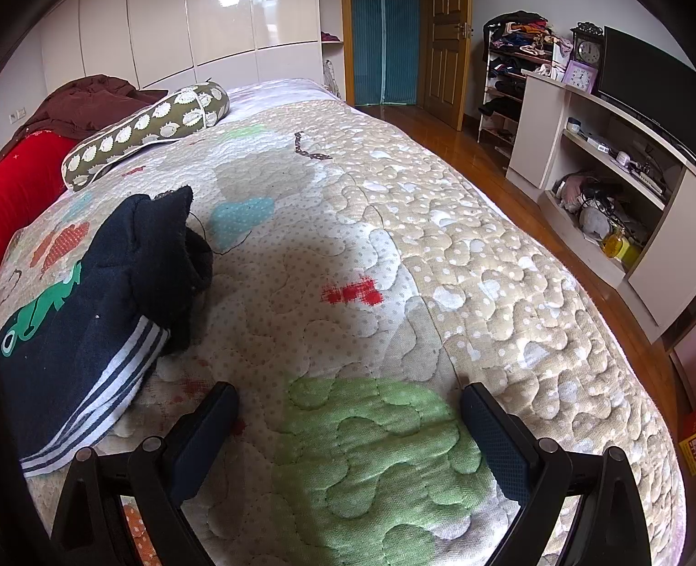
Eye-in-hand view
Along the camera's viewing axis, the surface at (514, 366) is 102 mm out.
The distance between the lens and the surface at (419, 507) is 68 mm.
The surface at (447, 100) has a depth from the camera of 1960 mm.
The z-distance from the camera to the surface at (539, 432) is 80 mm.
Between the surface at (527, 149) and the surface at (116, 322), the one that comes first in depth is the surface at (116, 322).
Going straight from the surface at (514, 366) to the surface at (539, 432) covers 32 mm.
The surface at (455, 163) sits 1486 mm from the camera.
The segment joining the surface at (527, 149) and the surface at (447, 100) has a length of 1269 mm.
